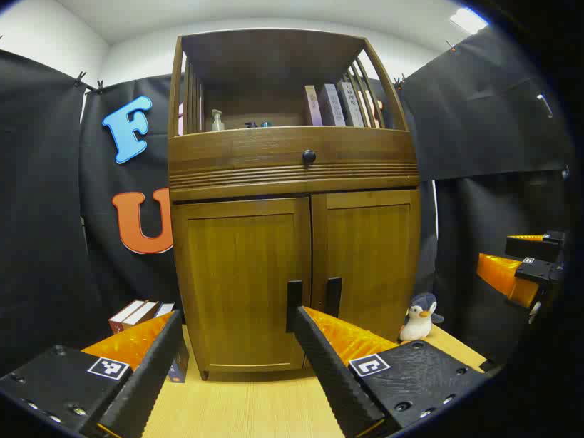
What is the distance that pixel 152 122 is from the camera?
76.8 centimetres

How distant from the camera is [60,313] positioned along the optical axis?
441 millimetres

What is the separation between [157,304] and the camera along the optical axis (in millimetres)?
528

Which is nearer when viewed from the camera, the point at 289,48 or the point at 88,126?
the point at 289,48

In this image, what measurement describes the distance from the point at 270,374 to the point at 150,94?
53.36 inches

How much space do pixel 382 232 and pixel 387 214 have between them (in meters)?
0.047

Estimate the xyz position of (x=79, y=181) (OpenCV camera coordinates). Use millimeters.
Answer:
(-898, -184, 651)

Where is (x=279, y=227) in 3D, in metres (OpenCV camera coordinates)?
(-0.024, 0.020, 0.438)

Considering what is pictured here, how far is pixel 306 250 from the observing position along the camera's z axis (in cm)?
45.4

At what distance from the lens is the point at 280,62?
1.964 feet

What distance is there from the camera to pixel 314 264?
459 millimetres

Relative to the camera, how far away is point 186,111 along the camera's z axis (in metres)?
0.490

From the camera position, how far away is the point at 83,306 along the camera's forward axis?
1.893 ft

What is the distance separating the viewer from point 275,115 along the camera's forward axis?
790 mm

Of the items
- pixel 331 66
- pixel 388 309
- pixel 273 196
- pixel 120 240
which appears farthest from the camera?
pixel 120 240

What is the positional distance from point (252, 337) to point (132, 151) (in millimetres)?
912

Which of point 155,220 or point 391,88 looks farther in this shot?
point 155,220

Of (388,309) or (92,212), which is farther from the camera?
(92,212)

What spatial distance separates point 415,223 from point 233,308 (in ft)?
1.521

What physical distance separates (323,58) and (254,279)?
30.86 inches

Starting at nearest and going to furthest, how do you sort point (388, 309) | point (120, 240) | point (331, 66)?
1. point (388, 309)
2. point (331, 66)
3. point (120, 240)

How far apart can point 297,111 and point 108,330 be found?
54.30 inches

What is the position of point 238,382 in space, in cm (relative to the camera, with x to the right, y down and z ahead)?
(-12.1, 56.0, 50.9)
